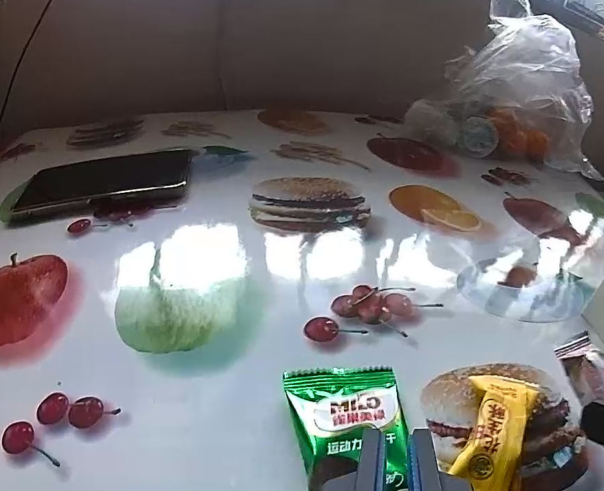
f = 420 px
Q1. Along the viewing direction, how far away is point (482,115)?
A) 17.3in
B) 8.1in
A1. A) 17.3in

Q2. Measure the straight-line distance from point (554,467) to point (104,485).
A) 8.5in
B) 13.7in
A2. A) 8.5in

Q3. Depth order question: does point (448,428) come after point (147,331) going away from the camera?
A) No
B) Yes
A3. A) No

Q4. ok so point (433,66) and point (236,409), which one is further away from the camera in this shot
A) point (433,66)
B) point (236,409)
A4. A) point (433,66)

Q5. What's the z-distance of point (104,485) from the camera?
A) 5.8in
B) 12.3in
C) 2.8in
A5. A) 5.8in

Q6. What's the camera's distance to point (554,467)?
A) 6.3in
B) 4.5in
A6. A) 6.3in

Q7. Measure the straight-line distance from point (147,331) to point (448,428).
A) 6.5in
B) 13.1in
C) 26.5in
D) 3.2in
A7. A) 6.5in

